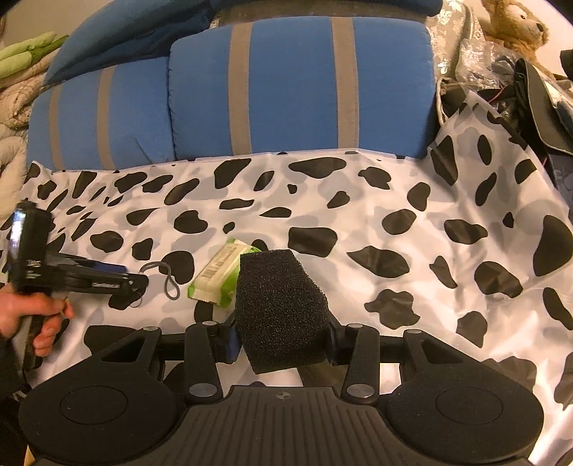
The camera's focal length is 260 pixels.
From the lens, the spot at (128, 178) is about 580 mm away.
The depth at the spot at (88, 175) is 589 mm.
The camera is separated from the spot at (450, 267) by 314 mm.
Looking through the camera, the spot at (94, 178) is about 592 mm away.
By my estimate, the spot at (293, 23) is 402 mm from the camera.
The spot at (240, 183) appears at a camera distance of 507 mm.
The estimated depth of the spot at (309, 54) from the camera is 417 mm.
The distance separating the spot at (128, 178) and the spot at (293, 23) is roughly 529 mm.
